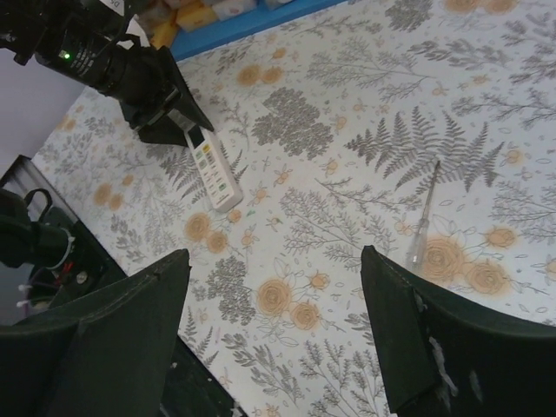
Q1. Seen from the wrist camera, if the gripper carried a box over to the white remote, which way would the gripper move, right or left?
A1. Left.

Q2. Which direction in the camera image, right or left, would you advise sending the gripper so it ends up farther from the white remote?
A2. Right.

